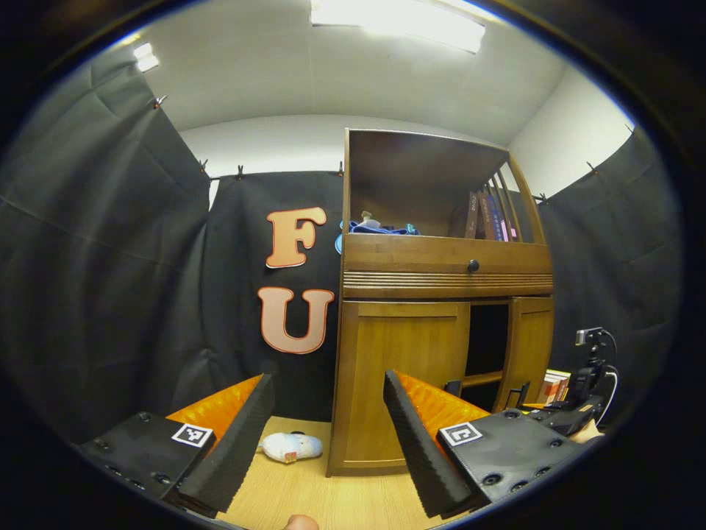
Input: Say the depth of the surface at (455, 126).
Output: 2.15 m
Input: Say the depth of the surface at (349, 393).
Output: 0.41 m
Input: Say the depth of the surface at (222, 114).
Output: 1.98 m
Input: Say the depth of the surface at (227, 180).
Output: 1.09 m
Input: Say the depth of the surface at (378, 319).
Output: 0.45 m
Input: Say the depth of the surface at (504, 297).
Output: 0.46 m
